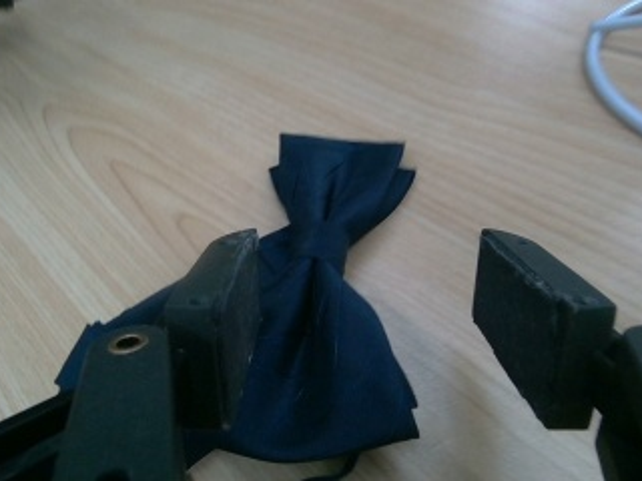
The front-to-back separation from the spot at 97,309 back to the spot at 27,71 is 10.2 centimetres.
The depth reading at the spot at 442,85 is 19.3 centimetres.
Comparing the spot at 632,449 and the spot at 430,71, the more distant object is the spot at 430,71.
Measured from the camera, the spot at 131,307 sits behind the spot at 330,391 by 4.7 centimetres.
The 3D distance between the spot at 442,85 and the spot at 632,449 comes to 16.6 centimetres.
